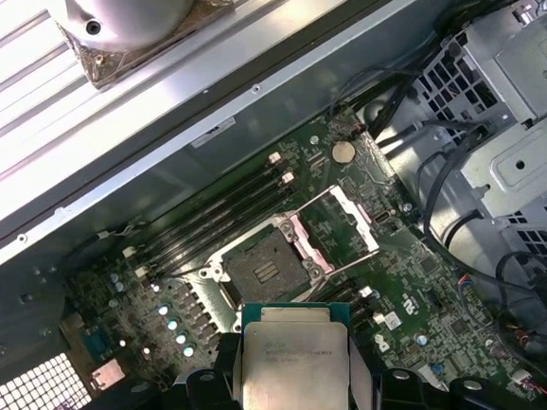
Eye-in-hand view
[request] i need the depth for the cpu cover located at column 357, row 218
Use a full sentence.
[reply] The scene depth at the cpu cover located at column 357, row 218 is 0.328 metres.
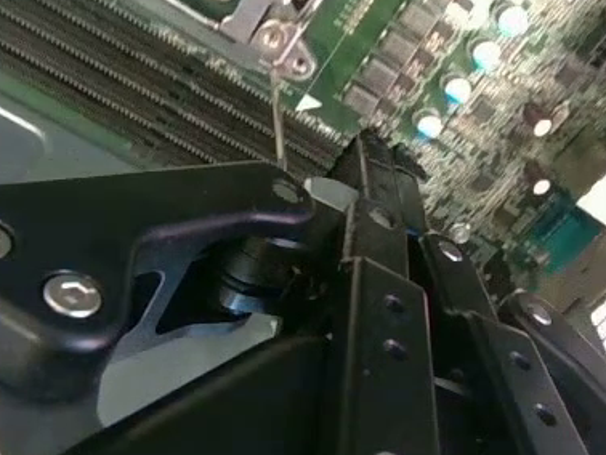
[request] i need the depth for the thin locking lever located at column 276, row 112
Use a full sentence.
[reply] The scene depth at the thin locking lever located at column 276, row 112 is 0.211 metres.
